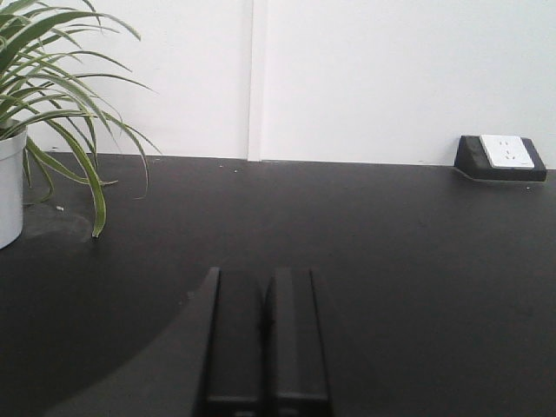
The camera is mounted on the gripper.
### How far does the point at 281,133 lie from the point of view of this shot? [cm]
~87.5 centimeters

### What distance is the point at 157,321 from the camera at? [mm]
~395 millimeters

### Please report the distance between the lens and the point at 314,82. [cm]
~84.6 centimeters

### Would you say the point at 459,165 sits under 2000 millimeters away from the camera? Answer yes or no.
yes

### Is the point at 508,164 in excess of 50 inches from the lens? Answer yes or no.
no

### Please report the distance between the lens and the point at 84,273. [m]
~0.460 meters

